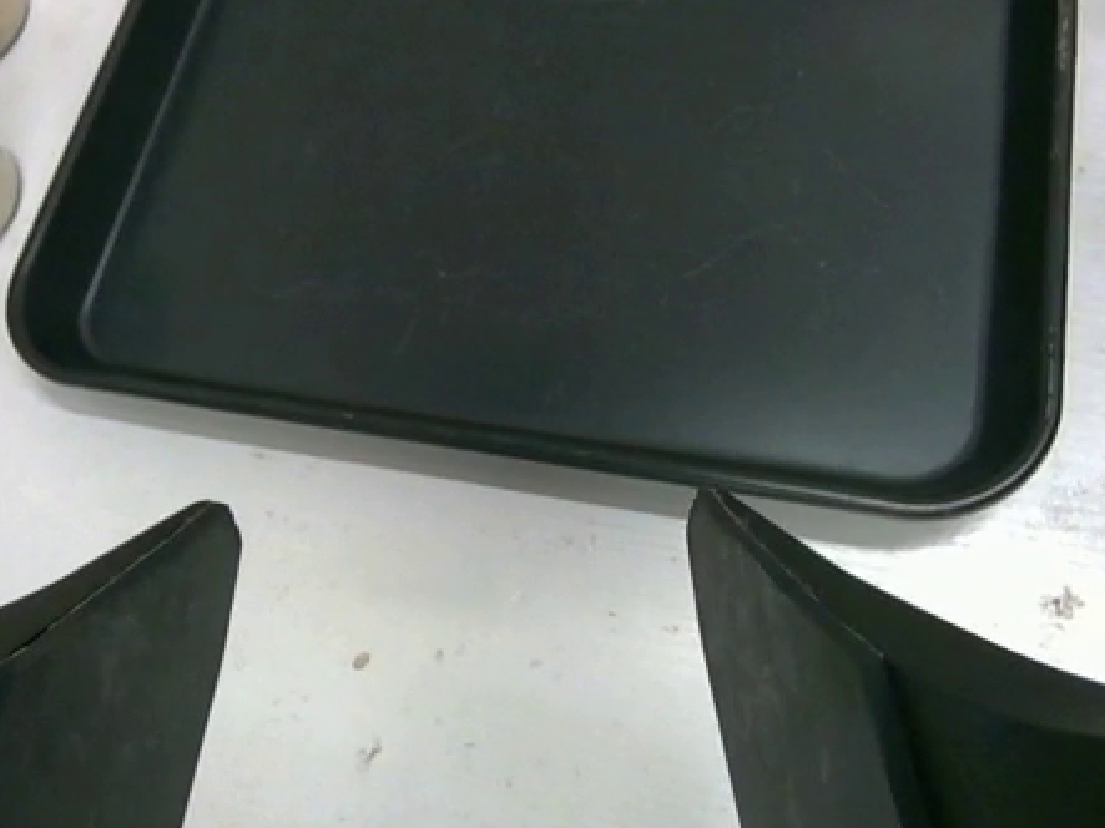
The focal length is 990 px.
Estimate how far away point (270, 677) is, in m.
0.305
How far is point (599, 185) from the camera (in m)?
0.341
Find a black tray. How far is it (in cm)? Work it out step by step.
Location: (647, 160)
Opposite edges: (69, 143), (1066, 183)
Apparent size = sqrt((1066 - 69)^2 + (183 - 143)^2) = 998 px
True size ≈ 34.0 cm
Distance = focal length * true size / apparent size = 990 * 34.0 / 998 = 33.7 cm
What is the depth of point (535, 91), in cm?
36.2
